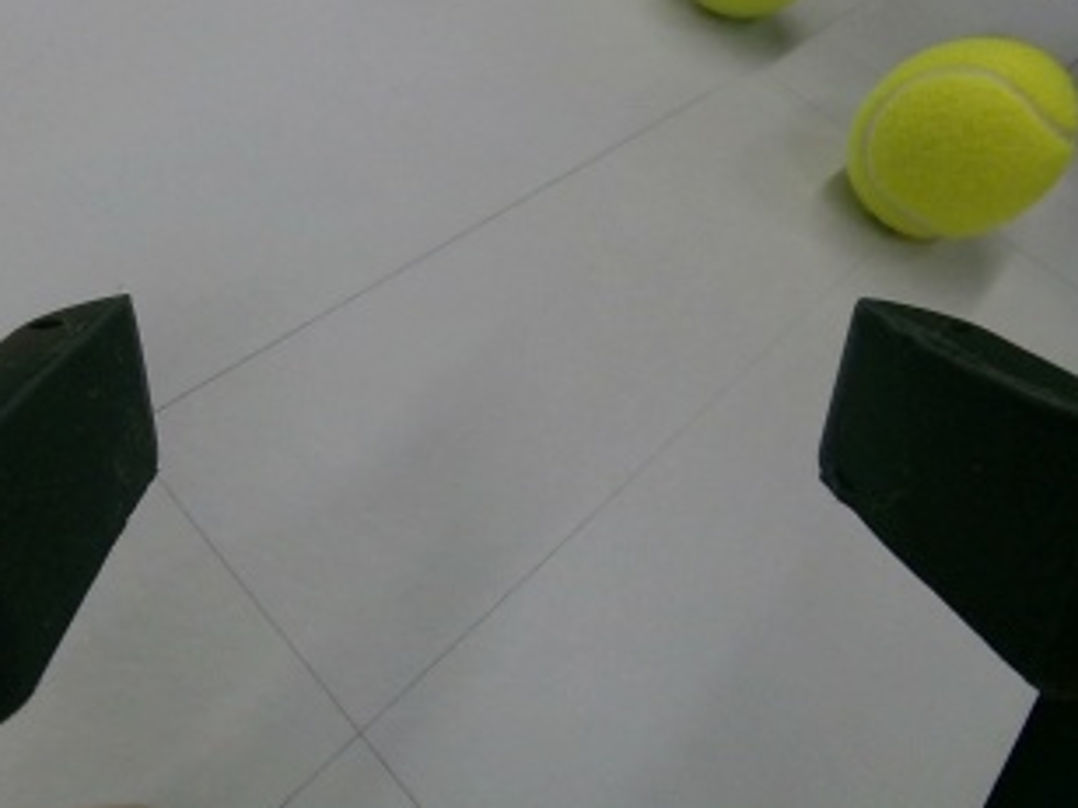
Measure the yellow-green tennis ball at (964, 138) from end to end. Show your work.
True span: about 6.3 cm
Endpoints: (964, 40), (964, 236)
Span in pixels = 236 - 40 = 196 px
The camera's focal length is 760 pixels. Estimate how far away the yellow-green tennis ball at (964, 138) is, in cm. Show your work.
Depth = focal length * true span / span in pixels = 760 * 6.3 / 196 = 24.4 cm
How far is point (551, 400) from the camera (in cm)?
21.5
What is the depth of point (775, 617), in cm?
19.1
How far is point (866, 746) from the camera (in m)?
0.178
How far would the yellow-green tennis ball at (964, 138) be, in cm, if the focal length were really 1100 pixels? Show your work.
Depth = focal length * true span / span in pixels = 1100 * 6.3 / 196 = 35.4 cm
